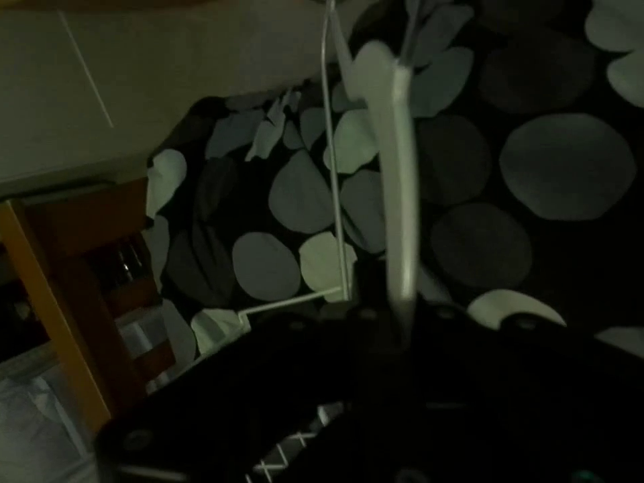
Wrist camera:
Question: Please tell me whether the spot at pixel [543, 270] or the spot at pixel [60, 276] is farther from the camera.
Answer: spot at pixel [60, 276]

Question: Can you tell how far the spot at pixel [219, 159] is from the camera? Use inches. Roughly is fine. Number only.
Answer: 28

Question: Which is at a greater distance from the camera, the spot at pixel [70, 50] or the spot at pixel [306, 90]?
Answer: spot at pixel [70, 50]

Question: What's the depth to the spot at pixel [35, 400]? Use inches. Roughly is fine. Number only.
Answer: 60

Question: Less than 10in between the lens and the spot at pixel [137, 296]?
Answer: no

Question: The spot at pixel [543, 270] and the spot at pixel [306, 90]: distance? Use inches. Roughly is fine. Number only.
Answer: 16

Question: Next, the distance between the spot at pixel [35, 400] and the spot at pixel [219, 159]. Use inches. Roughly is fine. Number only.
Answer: 51

